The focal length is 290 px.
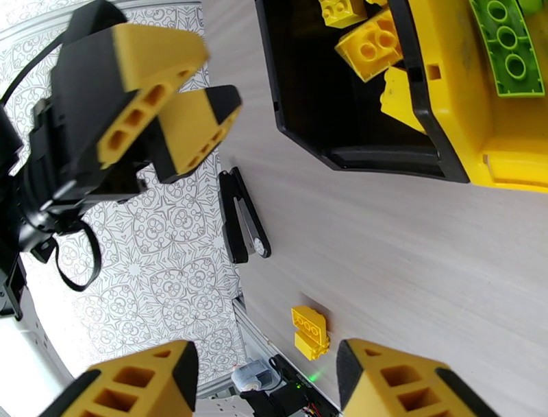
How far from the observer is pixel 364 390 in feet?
0.203

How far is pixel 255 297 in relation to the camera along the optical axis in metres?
0.568

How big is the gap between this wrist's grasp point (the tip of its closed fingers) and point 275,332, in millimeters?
488

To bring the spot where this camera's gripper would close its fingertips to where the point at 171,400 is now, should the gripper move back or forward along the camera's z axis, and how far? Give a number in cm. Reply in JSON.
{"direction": "back", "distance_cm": 2.7}

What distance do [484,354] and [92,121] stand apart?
29.2 cm

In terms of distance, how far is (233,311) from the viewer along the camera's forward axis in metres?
0.740

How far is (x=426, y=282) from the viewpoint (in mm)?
210

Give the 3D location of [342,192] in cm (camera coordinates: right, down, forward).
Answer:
(6.8, -1.9, 27.4)

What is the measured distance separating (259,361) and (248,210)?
422mm

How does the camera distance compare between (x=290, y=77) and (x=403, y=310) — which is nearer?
(x=290, y=77)

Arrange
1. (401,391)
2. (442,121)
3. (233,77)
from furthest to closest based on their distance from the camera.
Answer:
(233,77) > (442,121) > (401,391)

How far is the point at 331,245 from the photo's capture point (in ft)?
1.029

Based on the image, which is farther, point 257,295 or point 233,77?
point 257,295

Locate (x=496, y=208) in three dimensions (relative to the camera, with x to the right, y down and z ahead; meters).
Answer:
(0.146, -0.002, 0.143)

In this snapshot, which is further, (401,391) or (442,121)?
(442,121)

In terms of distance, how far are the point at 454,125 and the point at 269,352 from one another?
620 mm

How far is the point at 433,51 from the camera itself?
0.279ft

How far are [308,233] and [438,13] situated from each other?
0.945 ft

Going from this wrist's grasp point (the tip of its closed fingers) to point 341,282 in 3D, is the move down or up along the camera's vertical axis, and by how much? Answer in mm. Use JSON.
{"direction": "down", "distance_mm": 30}

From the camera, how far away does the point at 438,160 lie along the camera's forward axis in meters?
0.133

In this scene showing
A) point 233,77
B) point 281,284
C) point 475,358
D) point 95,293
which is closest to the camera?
point 475,358

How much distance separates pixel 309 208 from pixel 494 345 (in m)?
0.248

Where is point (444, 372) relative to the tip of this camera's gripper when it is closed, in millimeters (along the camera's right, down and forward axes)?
(45, -5, -33)

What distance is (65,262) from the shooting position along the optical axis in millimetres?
479

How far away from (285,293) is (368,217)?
0.237 meters

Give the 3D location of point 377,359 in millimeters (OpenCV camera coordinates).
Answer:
(31, 42, 71)

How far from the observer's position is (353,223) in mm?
273
